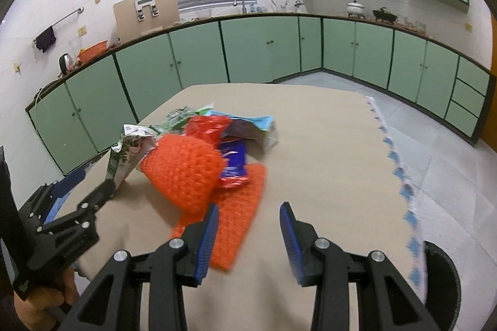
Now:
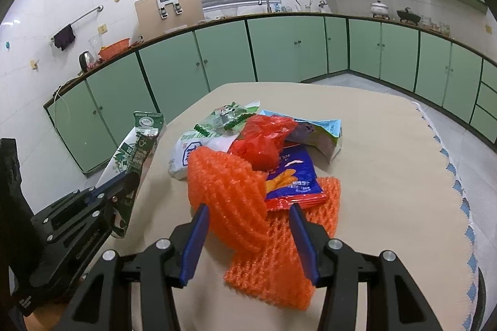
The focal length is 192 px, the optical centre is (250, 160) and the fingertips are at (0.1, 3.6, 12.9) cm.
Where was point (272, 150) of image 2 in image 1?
[208, 144]
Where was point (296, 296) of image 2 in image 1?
[219, 258]
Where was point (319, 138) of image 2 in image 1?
[254, 132]
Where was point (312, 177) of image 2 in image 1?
[241, 164]
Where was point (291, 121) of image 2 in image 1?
[226, 119]
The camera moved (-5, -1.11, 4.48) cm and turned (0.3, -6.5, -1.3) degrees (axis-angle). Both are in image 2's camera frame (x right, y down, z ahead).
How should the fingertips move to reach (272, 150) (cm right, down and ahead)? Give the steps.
Same point in image 1: (208, 144)
Lens distortion: small
With the camera's turn undone = (208, 144) rotated by (-0.3, 6.5, 1.3) degrees = (231, 145)
Disparity in x = 231 - 272 = -41 px
Pixels from centre = 231 - 250 = -19 px
Depth = (focal length * move right - pixels from centre * move ahead) / disparity = (192 * (-5) - (-19) * 4.48) / (-41) = (-960 - (-85.12)) / (-41) = -874.88 / (-41) = 21.3 cm
Right of the camera = (x - centre x) * depth / focal length = (272 - 250) * 21.3 / 192 = 2.4 cm
Down from the camera = (y - centre y) * depth / focal length = (150 - 160) * 21.3 / 192 = -1.1 cm
From the fingertips = (right, down, depth) - fingertips = (2.4, -1.1, 21.3) - (0.1, 3.6, 12.9) = (2.3, -4.7, 8.4) cm
Would closing now pinch that exact spot? no
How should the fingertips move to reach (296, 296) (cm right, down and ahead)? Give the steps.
Same point in image 1: (219, 258)
Lens distortion: too large to triangulate
Depth by eye ~ 11.0 cm
Right of the camera ~ 3.3 cm
Down from the camera ~ 9.9 cm
From the fingertips = (right, down, depth) - fingertips = (3.3, 9.9, 11.0) - (0.1, 3.6, 12.9) = (3.2, 6.3, -1.9) cm
Would closing now pinch that exact spot? no
